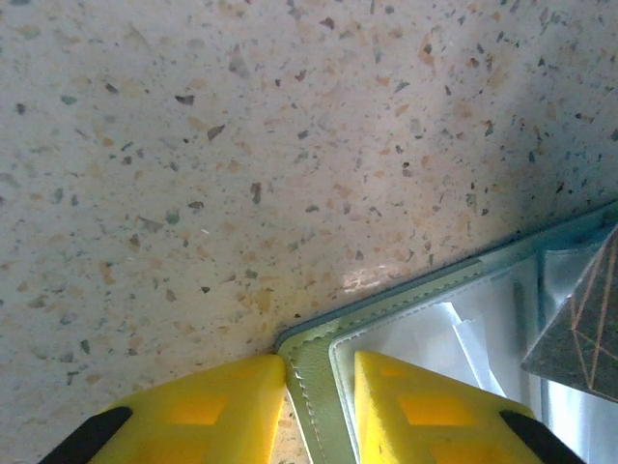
Looking through the camera, the spot at pixel 30,188 is about 6 centimeters away.
The camera is separated from the spot at pixel 310,430 by 10 centimeters.
In camera coordinates, the spot at pixel 261,134 has a depth of 7 centimeters.
The estimated depth of the spot at pixel 234,158 from the camera is 7 centimeters.
The depth of the spot at pixel 546,170 is 10 centimeters.
The distance between the lens and the spot at pixel 424,235 is 9 centimeters.
